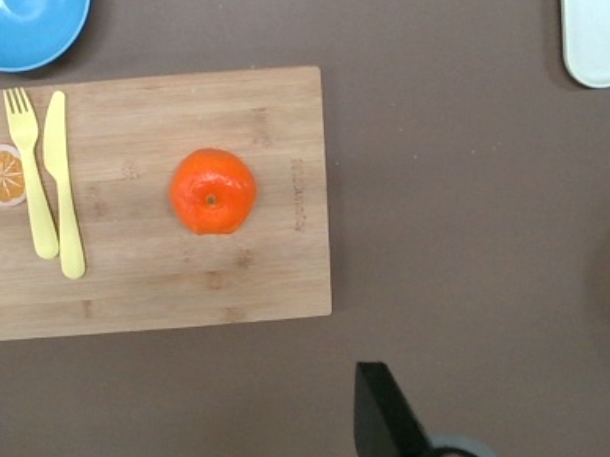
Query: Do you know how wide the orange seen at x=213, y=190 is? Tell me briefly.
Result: Just about 71 mm.
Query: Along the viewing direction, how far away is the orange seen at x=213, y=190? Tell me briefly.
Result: It's 500 mm away.
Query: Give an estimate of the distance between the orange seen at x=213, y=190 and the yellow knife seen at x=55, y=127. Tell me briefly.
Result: Roughly 156 mm in a straight line.
